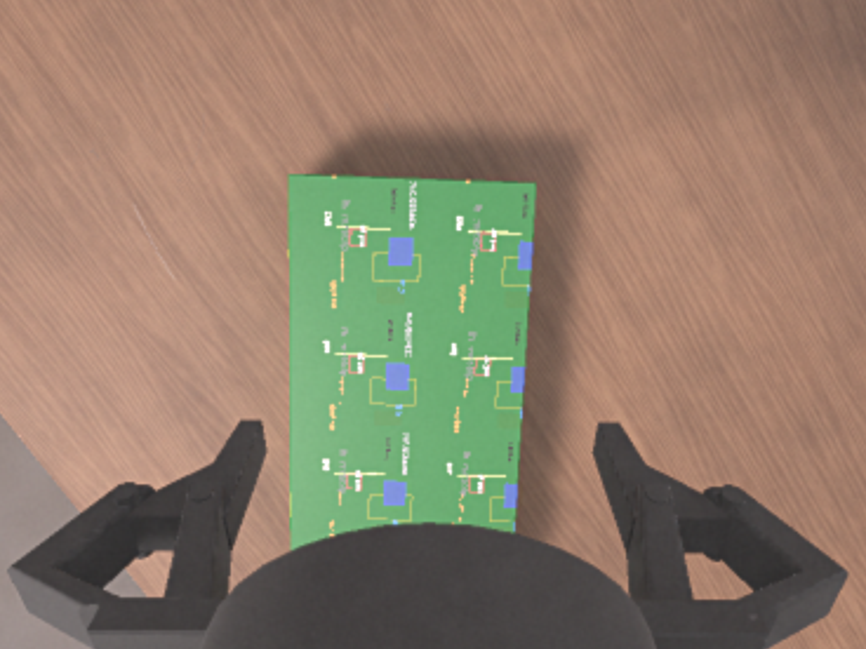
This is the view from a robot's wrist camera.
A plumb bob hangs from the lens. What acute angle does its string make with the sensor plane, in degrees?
76
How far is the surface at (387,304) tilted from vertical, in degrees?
90
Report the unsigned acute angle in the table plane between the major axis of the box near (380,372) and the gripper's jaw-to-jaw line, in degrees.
88
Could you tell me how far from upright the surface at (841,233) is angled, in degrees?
90
